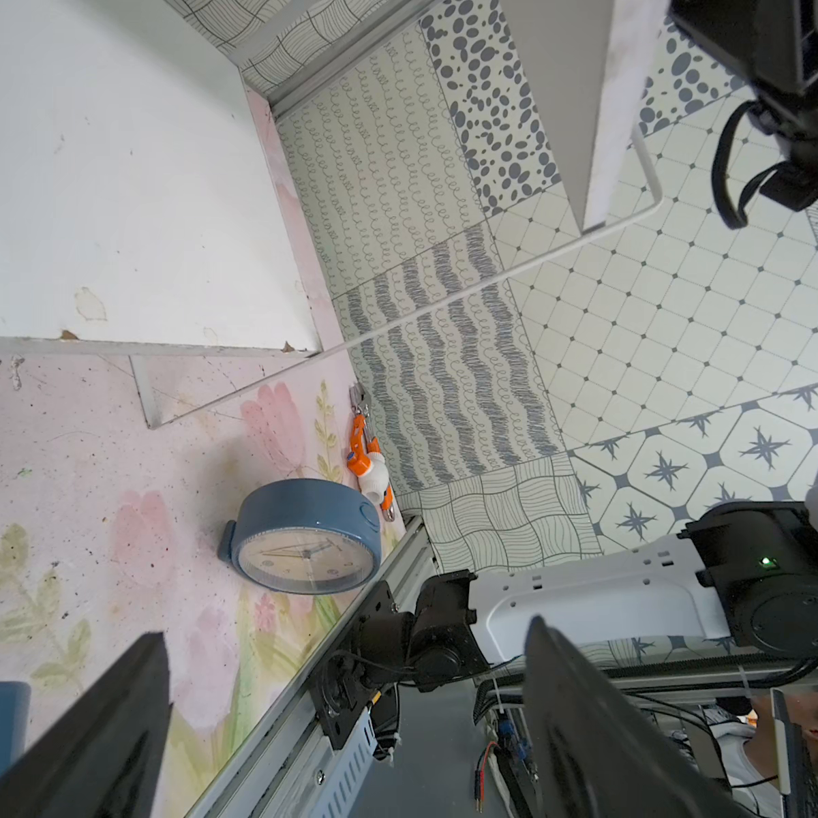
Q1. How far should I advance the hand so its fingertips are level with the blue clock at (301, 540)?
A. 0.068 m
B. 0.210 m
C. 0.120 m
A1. B

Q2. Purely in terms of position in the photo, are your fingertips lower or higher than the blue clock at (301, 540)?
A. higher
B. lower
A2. B

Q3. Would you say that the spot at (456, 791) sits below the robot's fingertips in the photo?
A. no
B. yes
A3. B

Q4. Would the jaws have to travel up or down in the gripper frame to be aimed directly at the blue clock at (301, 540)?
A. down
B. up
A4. A

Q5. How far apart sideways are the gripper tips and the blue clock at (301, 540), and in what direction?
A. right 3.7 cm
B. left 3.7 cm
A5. B

